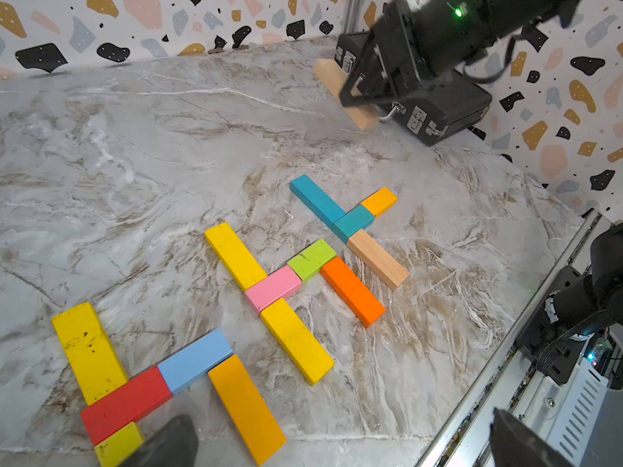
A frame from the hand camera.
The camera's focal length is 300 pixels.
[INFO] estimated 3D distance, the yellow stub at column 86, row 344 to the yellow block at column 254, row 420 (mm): 163
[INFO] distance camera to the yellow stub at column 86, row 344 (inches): 10.4
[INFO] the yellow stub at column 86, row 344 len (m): 0.086
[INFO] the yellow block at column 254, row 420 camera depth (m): 0.264
